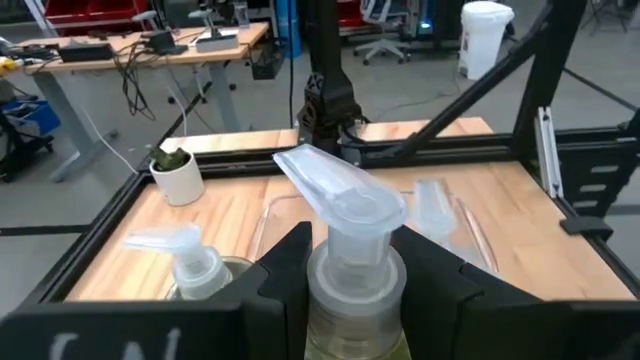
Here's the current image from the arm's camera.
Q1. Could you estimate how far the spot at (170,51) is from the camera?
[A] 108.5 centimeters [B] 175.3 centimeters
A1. B

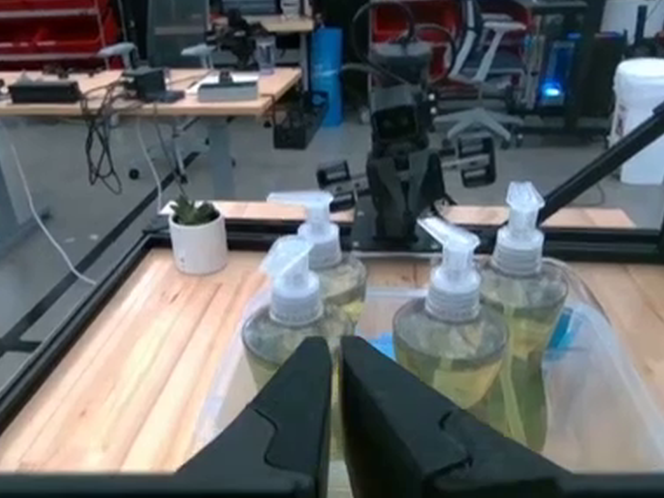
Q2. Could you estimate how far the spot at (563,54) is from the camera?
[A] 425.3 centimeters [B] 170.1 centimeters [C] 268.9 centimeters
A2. A

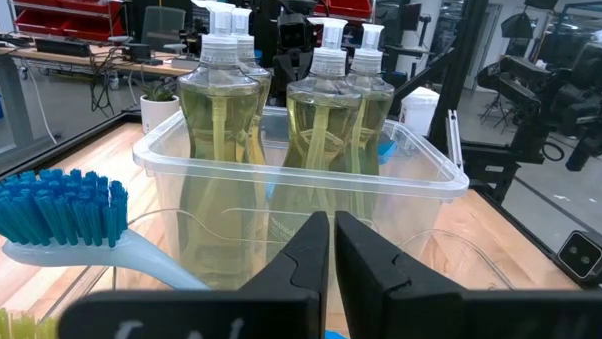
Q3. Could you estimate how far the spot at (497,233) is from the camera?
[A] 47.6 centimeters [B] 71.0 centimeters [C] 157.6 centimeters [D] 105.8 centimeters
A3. A

